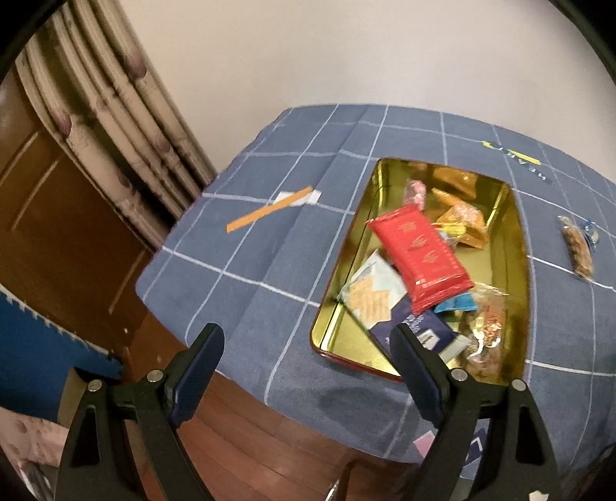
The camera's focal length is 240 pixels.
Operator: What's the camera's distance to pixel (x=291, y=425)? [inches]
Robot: about 24.1 in
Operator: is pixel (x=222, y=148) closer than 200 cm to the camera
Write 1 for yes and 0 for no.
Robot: 1
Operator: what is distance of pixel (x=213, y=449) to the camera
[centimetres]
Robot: about 59.9 cm
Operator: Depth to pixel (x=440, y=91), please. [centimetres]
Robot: about 35.1 cm
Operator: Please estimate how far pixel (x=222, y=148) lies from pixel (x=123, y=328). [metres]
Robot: about 0.950 m
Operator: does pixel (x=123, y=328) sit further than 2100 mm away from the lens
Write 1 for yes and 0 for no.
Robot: 0
